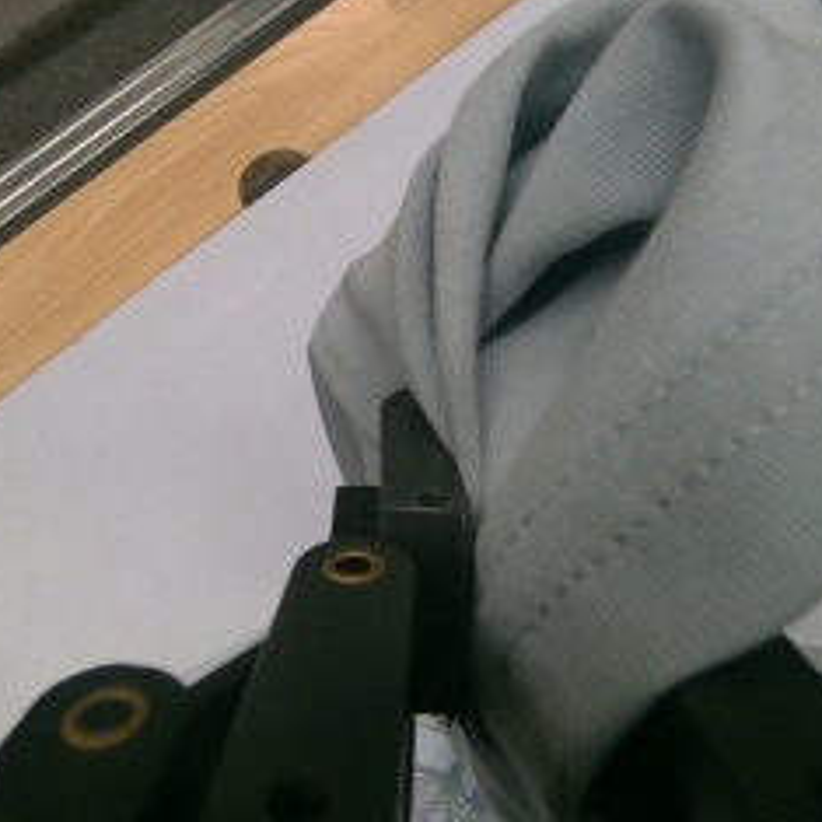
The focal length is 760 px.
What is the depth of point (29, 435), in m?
0.39
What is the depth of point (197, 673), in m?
0.35
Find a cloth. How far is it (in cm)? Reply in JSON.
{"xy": [641, 302], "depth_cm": 6.5}
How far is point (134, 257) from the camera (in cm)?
44.6
